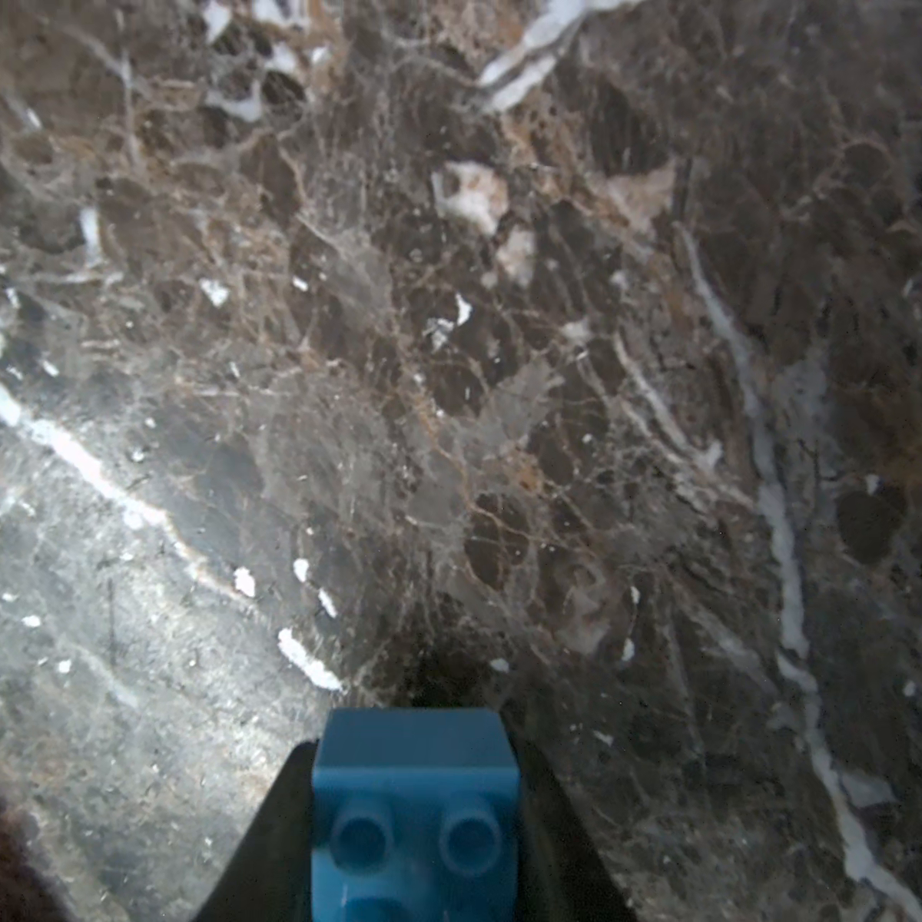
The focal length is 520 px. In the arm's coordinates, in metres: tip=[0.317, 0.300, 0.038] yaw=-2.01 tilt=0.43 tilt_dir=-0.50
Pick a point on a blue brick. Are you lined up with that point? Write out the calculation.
Blue brick: pixel (415, 797)
Where the gripper would land: (409, 769)
Offset right in the picture ~ 0.001 m
Offset up in the picture ~ 0.006 m, after correcting for the viewing angle (in raw pixels, the point is below the landing spot)
Picture right, in the arm's axes = (cos(yaw), sin(yaw)) = (cos(-2.01), sin(-2.01)) = (-0.425, -0.905)
Picture up, in the arm's axes = (-sin(yaw), cos(yaw)) = (0.905, -0.425)
Move = offset right * picture right + offset up * picture up = 0.001 * (-0.425, -0.905) + 0.006 * (0.905, -0.425) = (0.005, -0.003) m
Goal = tip + move = (0.317, 0.300) + (0.005, -0.003) = (0.322, 0.297) m
Length of the move = sqrt(0.005**2 + (-0.003)**2) = 0.006 m
Lined up (within 0.02 m)? 0.006 < 0.02, so yes
